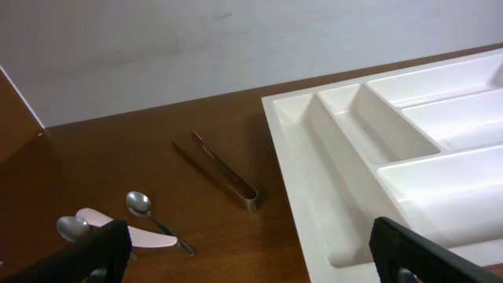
**What's the approach distance from the fingertips to the silver spoon near (138, 203), in millimeters?**
195

**Compared with the jaws, is the silver spoon near (138, 203) on the left or the right?**
left

**What's the approach-axis offset to the shiny metal utensil near (74, 228) from the fingertips, in millimeters?**
170

**Left or right of the claw is the shiny metal utensil near (74, 228)?**
left

